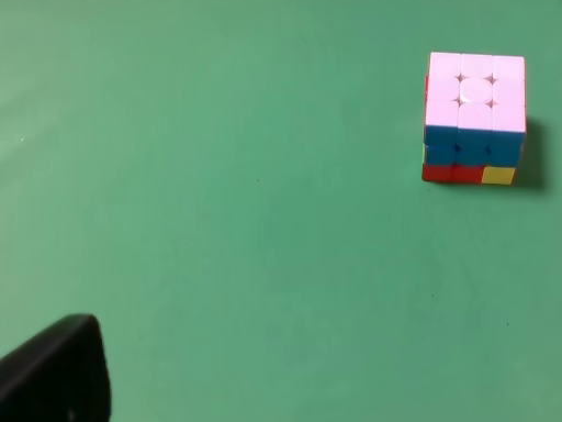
The physical width of the cube located at (474,90) comes out to 5.5 centimetres.
